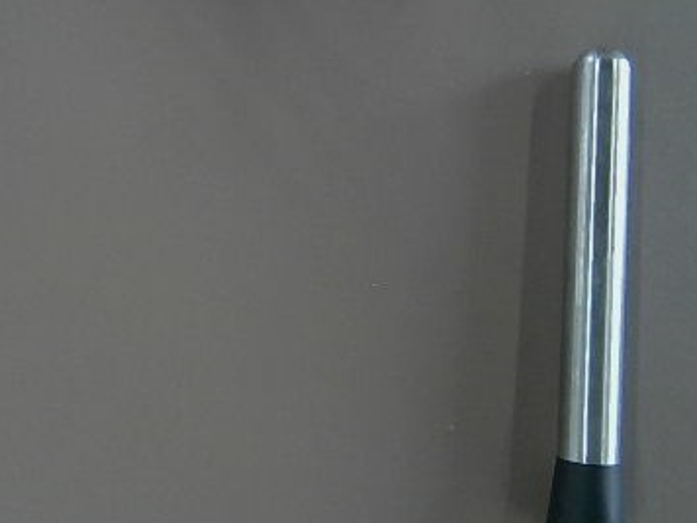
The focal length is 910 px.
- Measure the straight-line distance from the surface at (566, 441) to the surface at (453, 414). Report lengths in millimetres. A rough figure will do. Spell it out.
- forty-seven millimetres
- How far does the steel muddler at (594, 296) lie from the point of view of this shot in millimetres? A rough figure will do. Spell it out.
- three hundred ninety-five millimetres
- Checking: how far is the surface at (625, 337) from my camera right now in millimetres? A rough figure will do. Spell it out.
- four hundred three millimetres
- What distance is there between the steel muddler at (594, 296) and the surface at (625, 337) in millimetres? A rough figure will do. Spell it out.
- twenty-four millimetres
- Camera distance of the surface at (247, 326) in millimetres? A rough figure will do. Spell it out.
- three hundred ninety-three millimetres
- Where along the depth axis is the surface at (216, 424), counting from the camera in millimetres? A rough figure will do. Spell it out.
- three hundred ninety-one millimetres
